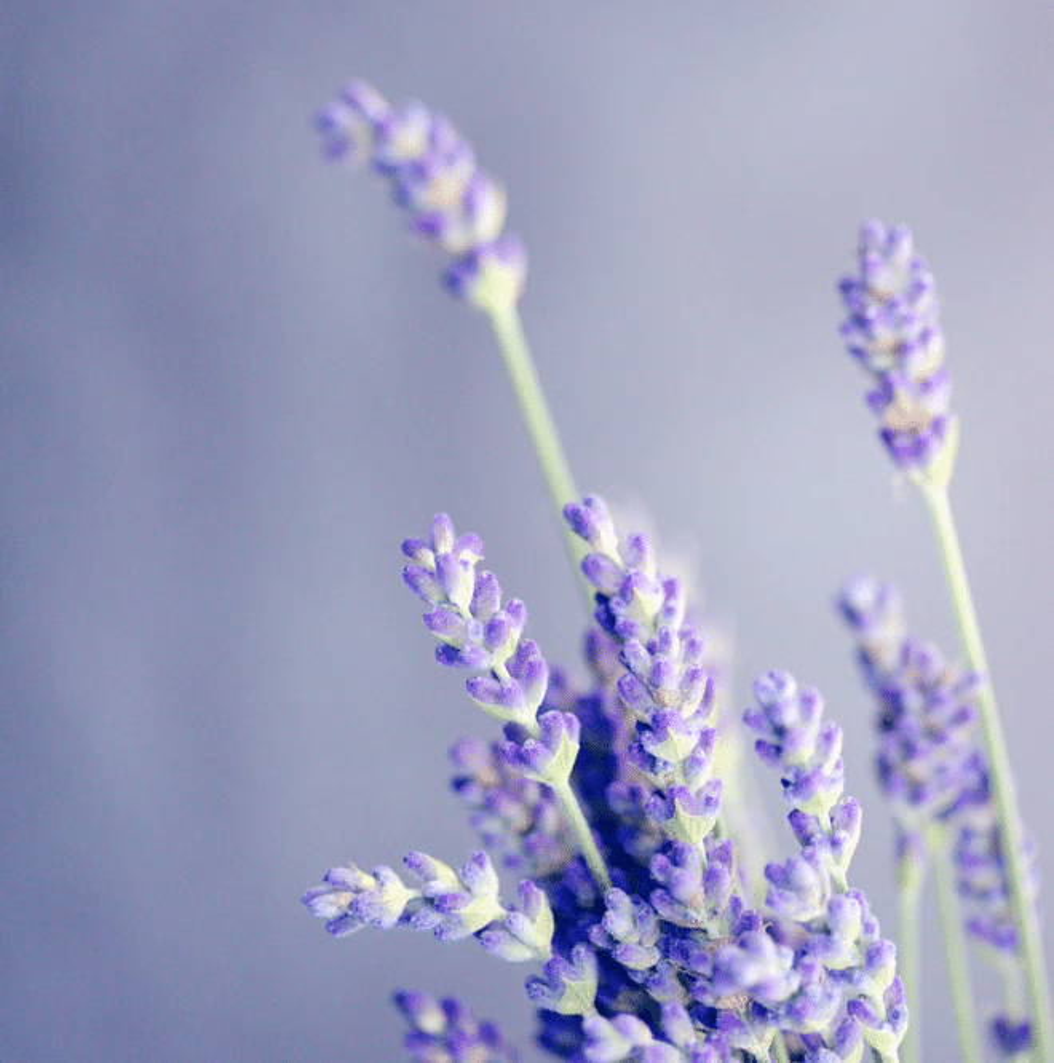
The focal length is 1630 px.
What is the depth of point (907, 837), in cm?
28.9
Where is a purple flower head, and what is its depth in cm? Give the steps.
Position in the image: (899, 350)
Opposite edges: (874, 222), (928, 478)
Apparent span = √((928 - 874)² + (478 - 222)²) = 262 px
Actual span ≈ 4.1 cm
Distance from the camera = focal length × actual span / apparent span = 1630 × 4.1 / 262 = 25.5 cm
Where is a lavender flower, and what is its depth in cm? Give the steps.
Position in the image: (823, 877)
Opposite edges: (781, 672), (883, 1059)
Apparent span = √((883 - 781)² + (1059 - 672)²) = 400 px
Actual span ≈ 5.7 cm
Distance from the camera = focal length × actual span / apparent span = 1630 × 5.7 / 400 = 23.2 cm
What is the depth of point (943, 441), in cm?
25.6
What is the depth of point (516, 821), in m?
0.259
